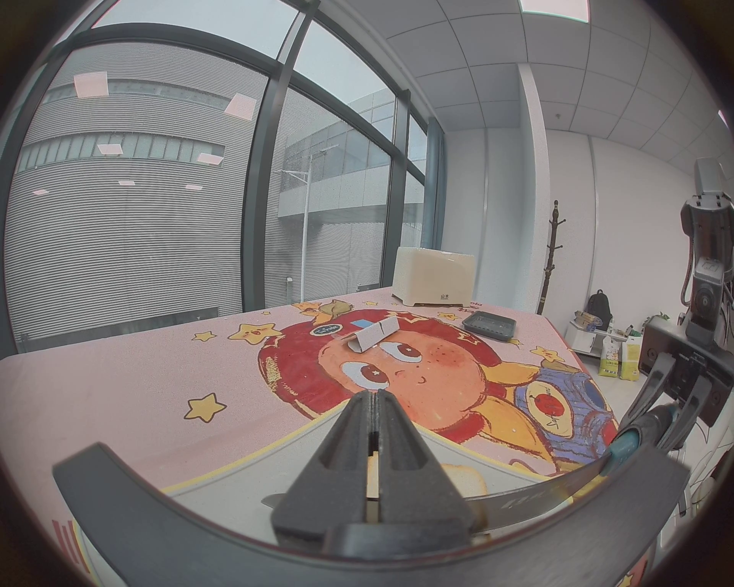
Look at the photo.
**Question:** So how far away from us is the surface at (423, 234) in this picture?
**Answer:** The surface at (423, 234) sits about 97.0 in away.

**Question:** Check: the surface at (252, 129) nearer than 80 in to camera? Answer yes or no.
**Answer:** Yes

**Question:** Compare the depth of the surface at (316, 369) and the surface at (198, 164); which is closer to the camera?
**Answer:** It's the surface at (316, 369).

